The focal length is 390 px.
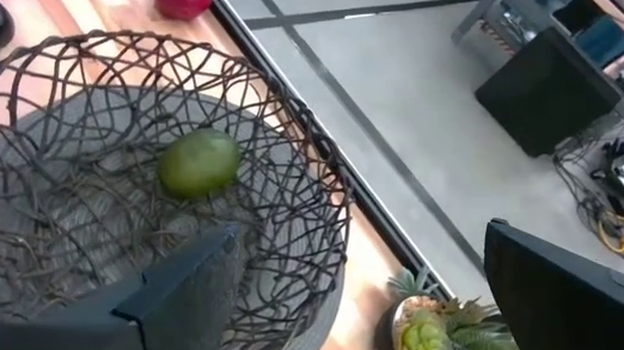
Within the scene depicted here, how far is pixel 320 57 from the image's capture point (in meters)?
2.11

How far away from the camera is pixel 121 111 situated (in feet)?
1.39

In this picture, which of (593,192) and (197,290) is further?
(593,192)

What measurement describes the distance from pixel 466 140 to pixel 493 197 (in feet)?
1.27

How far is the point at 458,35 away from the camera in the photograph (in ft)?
9.49

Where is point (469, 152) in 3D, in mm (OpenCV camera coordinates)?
(921, -133, 2231)

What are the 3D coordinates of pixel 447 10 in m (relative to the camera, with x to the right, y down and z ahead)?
(1.112, -1.350, 3.130)

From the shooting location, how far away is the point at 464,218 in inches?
75.60

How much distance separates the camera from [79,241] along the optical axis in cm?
35.9

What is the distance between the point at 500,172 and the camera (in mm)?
2257

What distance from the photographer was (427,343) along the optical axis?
0.36 m

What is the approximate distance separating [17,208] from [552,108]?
101.74 inches

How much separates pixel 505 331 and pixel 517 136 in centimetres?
243.7

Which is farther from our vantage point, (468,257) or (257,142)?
(468,257)

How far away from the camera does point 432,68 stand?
255.0 centimetres

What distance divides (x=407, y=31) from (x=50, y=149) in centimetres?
263.7

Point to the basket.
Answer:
[134, 191]

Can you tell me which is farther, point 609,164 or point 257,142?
point 609,164
